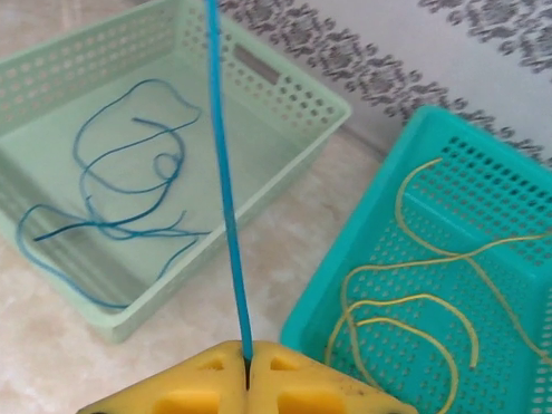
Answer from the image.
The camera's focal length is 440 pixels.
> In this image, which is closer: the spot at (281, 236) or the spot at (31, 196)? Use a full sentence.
Of the spot at (31, 196) and the spot at (281, 236), the one nearer the lens is the spot at (31, 196).
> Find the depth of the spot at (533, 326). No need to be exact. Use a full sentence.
The z-distance from the camera to the spot at (533, 326) is 19 inches.
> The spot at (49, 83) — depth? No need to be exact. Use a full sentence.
The camera is separated from the spot at (49, 83) by 17 inches.
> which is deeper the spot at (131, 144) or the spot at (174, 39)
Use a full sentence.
As for the spot at (131, 144) and the spot at (174, 39), the farther away is the spot at (174, 39).
